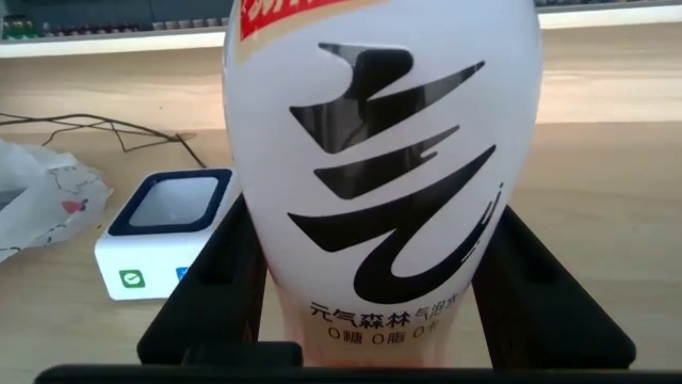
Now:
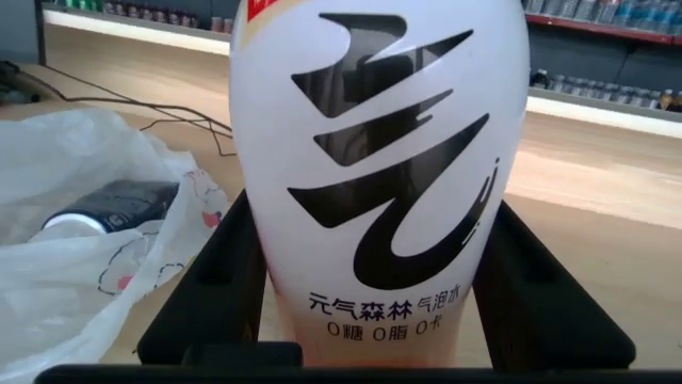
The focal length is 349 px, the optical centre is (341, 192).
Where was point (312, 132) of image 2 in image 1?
moved
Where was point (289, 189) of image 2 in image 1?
moved
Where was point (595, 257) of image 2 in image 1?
hidden
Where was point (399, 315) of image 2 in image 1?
moved
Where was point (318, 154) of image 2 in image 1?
moved
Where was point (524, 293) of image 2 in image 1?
on the gripper
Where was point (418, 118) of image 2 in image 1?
moved
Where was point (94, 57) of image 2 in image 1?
out of view
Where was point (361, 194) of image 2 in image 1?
moved
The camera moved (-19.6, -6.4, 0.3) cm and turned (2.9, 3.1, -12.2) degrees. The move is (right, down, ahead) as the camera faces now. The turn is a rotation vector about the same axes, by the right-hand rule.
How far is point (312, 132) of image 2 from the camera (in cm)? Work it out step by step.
In image 1: it moved, so can't triangulate
Estimated depth ~ 6.4 cm
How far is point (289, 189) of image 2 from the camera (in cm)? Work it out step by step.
In image 1: it moved, so can't triangulate
Estimated depth ~ 7.1 cm
